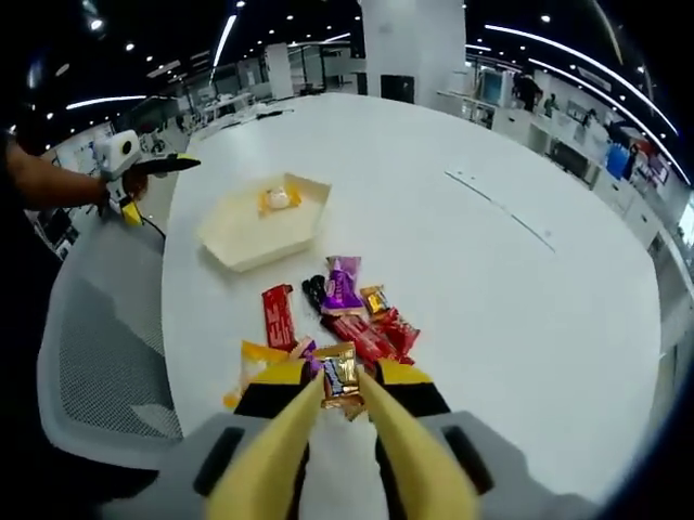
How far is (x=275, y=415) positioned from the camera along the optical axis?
0.205 ft

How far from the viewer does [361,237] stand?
311 mm

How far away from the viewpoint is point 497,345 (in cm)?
19.1

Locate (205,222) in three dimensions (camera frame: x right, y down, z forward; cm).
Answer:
(-22.4, -6.5, 32.0)

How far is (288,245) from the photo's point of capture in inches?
10.44

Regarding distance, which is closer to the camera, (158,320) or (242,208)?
(158,320)

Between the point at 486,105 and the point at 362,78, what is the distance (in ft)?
7.03

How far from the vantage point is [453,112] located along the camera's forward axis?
7.605ft

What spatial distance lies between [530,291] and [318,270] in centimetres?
28.5

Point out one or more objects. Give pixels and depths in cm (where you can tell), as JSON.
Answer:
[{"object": "round white table", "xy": [487, 271], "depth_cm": 25.6}, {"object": "chair", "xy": [97, 347]}, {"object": "tray", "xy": [233, 245], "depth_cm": 31.7}, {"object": "gold-wrapped candy bar", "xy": [338, 389], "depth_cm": 10.8}]

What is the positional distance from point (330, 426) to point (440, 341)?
0.13m

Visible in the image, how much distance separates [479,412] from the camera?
0.15m

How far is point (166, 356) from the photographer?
202mm

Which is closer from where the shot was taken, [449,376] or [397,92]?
[449,376]

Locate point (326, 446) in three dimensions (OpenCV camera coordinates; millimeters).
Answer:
(-14, 158, 148)

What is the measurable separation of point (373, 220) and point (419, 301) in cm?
14.7

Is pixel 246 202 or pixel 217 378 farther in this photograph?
pixel 246 202

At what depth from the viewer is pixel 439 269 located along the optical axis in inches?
10.44
